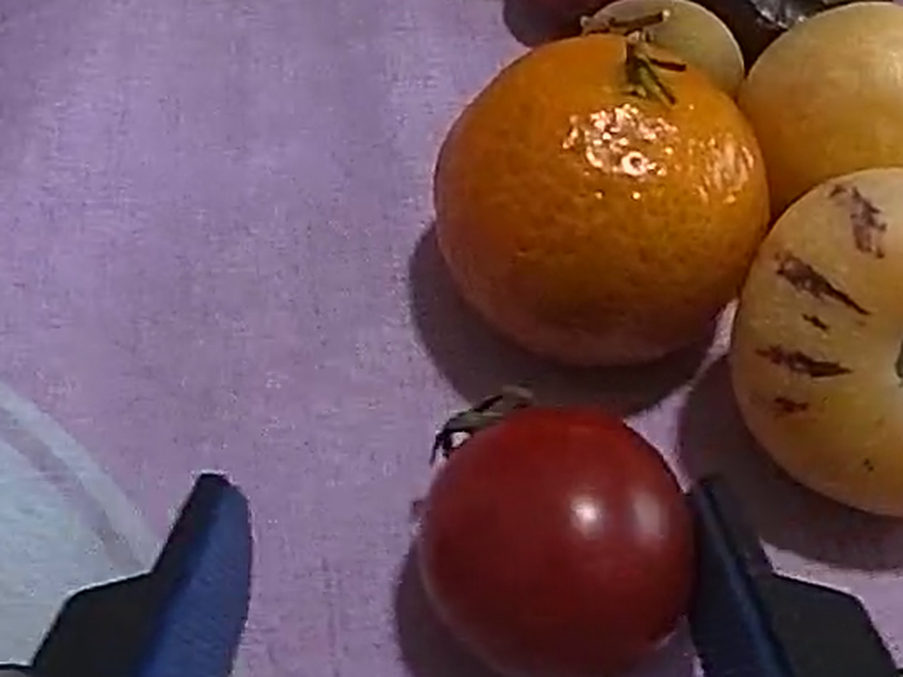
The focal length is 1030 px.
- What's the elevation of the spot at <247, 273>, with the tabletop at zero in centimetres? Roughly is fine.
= 0
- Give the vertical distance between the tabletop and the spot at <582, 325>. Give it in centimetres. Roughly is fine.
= 2
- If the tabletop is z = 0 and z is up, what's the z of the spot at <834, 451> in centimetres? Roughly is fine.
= 2
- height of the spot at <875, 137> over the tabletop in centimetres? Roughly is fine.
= 4
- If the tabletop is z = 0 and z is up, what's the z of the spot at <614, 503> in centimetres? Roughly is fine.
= 3
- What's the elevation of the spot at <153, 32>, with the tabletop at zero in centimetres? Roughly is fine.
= 0
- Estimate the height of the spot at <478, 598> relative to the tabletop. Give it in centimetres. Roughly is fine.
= 2
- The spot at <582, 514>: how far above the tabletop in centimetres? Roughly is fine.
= 3
